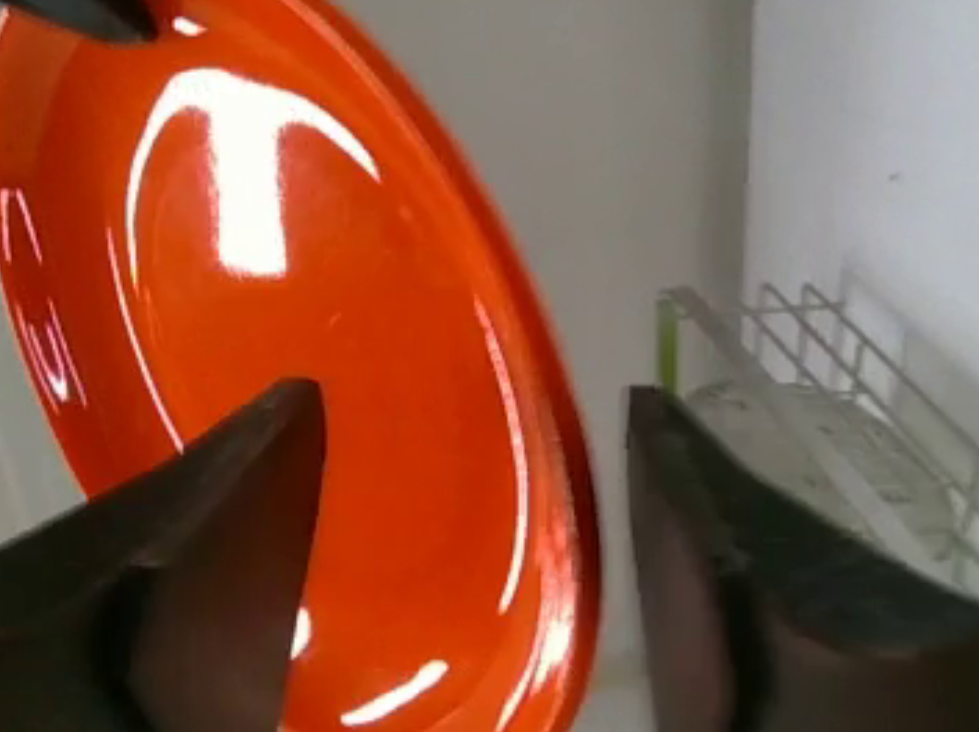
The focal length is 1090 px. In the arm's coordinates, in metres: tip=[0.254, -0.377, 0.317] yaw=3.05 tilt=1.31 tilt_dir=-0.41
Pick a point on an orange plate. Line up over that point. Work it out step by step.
Orange plate: pixel (231, 203)
Where the gripper would land: (484, 402)
Error right in the picture ≈ -0.062 m
Error up in the picture ≈ 0.002 m
Picture right, in the arm's axes = (cos(yaw), sin(yaw)) = (cos(3.05), sin(3.05)) = (-0.996, 0.091)
Picture up, in the arm's axes = (-sin(yaw), cos(yaw)) = (-0.091, -0.996)
Move = error right * picture right + error up * picture up = -0.062 * (-0.996, 0.091) + 0.002 * (-0.091, -0.996) = (0.062, -0.008) m
Target = tip + move = (0.254, -0.377) + (0.062, -0.008) = (0.316, -0.385) m
Length of the move = sqrt(0.062^2 + (-0.008)^2) = 0.063 m
Lined up to begin with (within 0.02 m)? 0.063 >= 0.02, so no
